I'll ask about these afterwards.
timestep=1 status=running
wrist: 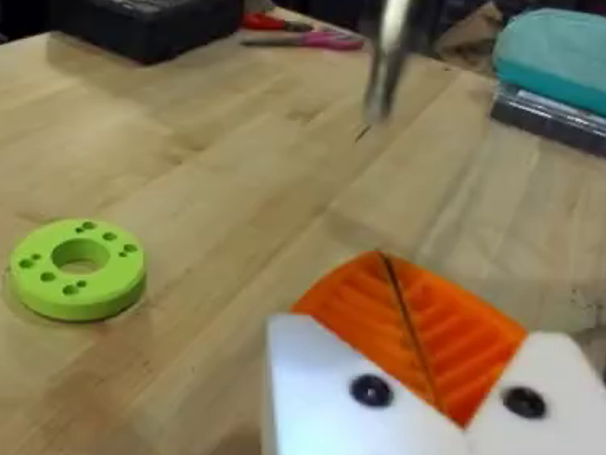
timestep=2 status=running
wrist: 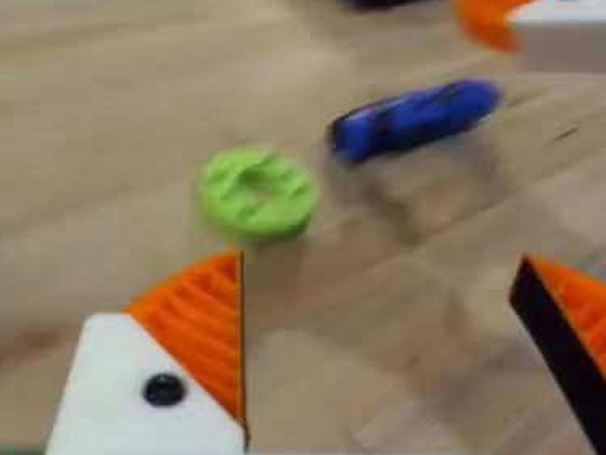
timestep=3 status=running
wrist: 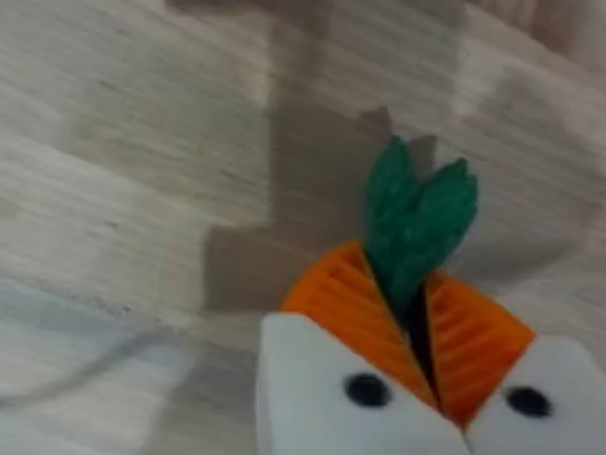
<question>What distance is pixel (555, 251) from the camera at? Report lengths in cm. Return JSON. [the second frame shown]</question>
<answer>{"result_cm": 53.1}</answer>
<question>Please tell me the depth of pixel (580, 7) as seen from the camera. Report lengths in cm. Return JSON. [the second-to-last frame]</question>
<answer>{"result_cm": 31.3}</answer>
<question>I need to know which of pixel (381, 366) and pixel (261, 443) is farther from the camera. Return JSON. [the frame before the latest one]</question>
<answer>{"result": "pixel (381, 366)"}</answer>
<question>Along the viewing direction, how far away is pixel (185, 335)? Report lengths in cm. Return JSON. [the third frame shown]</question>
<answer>{"result_cm": 21.0}</answer>
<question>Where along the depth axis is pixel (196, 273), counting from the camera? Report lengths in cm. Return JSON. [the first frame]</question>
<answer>{"result_cm": 42.6}</answer>
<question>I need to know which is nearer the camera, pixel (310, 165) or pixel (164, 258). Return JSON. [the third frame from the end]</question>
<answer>{"result": "pixel (164, 258)"}</answer>
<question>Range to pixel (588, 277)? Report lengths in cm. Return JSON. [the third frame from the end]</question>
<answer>{"result_cm": 53.5}</answer>
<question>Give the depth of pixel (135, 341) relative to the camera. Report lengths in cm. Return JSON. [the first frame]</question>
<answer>{"result_cm": 36.0}</answer>
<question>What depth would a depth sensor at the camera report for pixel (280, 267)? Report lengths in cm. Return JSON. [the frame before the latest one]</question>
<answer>{"result_cm": 42.6}</answer>
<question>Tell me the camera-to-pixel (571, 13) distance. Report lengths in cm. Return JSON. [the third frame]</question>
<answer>{"result_cm": 19.3}</answer>
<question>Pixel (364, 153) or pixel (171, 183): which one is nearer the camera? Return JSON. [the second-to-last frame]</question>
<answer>{"result": "pixel (171, 183)"}</answer>
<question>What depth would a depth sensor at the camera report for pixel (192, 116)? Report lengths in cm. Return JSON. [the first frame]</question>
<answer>{"result_cm": 63.1}</answer>
